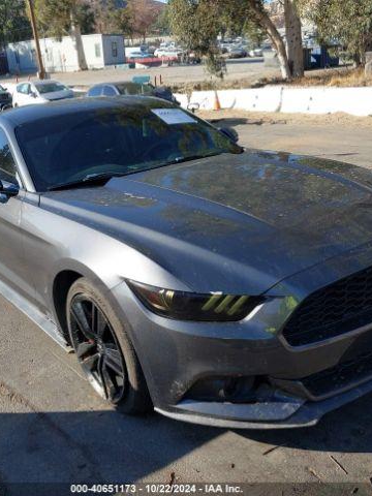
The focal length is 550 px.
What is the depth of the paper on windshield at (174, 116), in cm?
451.6
